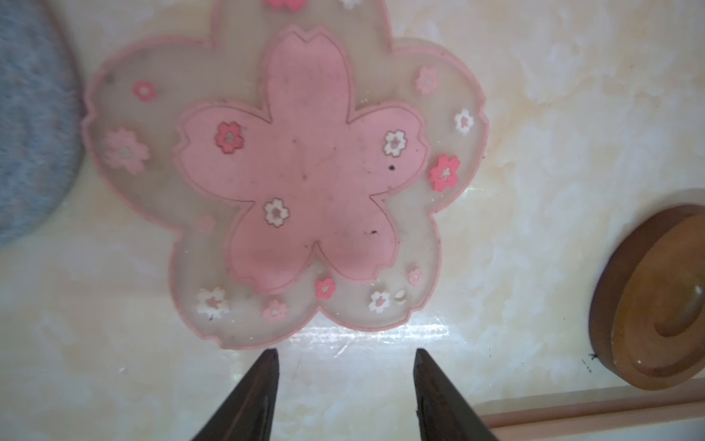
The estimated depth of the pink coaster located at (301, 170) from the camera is 4.1 in.
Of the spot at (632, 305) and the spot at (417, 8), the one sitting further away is the spot at (632, 305).
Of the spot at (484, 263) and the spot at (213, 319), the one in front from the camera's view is the spot at (213, 319).
